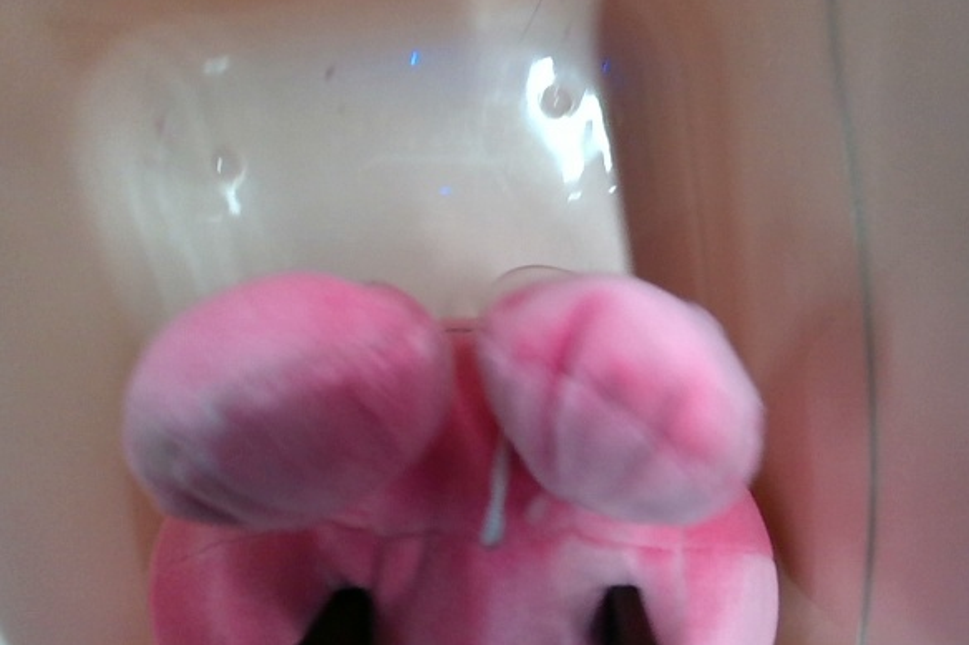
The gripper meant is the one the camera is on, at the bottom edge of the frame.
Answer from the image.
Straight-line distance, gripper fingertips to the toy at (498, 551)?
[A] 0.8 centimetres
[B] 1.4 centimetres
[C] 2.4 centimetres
C
